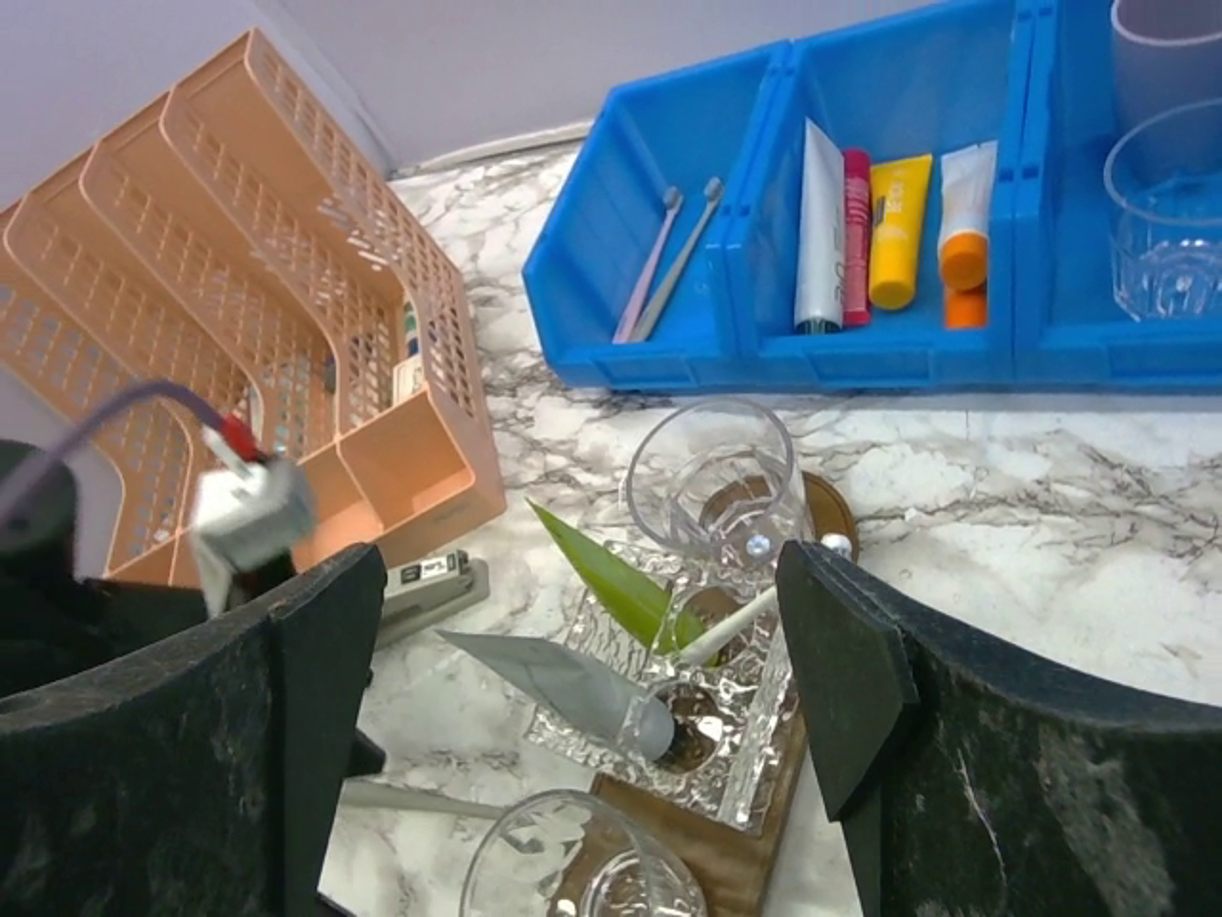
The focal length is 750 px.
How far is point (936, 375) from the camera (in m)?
0.42
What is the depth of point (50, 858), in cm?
6.1
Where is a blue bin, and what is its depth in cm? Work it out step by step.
Position in the image: (680, 128)
Edge pixels: (616, 388), (671, 74)
Span in pixels = √((671 − 616)² + (388 − 74)²) = 319 px
True span ≈ 24.9 cm
Distance = focal length × true span ÷ span in pixels = 750 × 24.9 ÷ 319 = 58.5 cm
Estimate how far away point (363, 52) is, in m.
0.86
